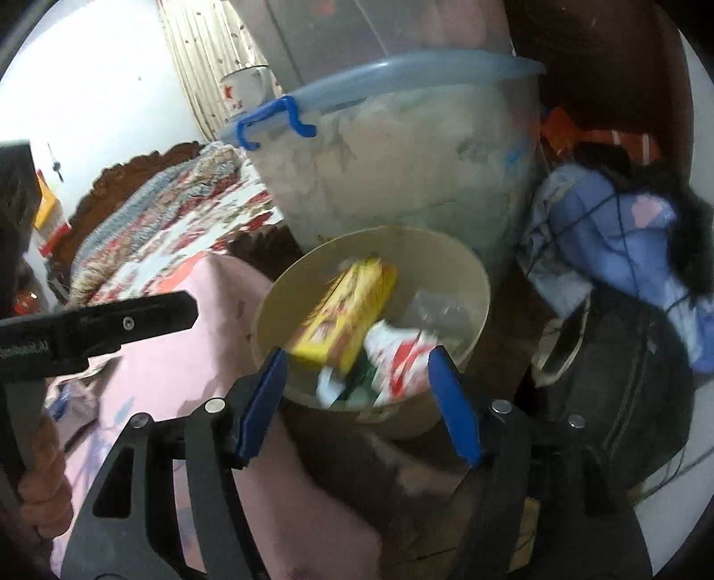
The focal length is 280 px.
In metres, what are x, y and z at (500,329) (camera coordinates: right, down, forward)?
(0.233, 0.070, 0.401)

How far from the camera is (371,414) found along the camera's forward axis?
0.577 feet

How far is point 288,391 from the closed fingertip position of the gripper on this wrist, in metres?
0.088

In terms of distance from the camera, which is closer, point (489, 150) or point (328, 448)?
point (489, 150)

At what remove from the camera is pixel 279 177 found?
40.5 centimetres

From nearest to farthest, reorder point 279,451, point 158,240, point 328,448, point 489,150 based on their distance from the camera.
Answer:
1. point 279,451
2. point 489,150
3. point 328,448
4. point 158,240

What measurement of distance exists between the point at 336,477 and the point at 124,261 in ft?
4.784

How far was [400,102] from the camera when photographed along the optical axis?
19.7cm

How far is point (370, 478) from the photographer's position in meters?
0.296

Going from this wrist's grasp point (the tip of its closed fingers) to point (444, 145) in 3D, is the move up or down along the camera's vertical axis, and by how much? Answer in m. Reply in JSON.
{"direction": "up", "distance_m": 0.162}

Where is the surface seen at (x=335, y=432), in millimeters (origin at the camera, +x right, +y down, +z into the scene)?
(-30, 207, 352)

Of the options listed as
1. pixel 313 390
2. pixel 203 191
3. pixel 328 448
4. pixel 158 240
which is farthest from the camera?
pixel 203 191

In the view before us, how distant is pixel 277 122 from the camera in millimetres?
268

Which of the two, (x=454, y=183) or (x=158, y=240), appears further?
(x=158, y=240)

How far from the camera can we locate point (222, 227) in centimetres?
73.2

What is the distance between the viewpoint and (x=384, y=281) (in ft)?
0.953

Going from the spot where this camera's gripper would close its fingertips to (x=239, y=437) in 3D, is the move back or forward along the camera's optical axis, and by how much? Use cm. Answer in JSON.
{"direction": "back", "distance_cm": 6.5}

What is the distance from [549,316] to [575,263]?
107 millimetres

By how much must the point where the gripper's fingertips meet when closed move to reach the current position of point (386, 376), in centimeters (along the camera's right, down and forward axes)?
(2.0, 2.7, 5.6)

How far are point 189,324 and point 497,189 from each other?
1.069 feet

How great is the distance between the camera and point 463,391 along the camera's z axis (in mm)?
83

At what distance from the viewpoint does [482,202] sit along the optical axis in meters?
0.265

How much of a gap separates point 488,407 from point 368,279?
21.1cm

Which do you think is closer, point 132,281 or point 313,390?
point 313,390

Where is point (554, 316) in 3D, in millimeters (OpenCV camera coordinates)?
(342, 52, 383)

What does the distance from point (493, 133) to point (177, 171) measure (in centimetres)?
218.0

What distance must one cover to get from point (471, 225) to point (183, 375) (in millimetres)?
333
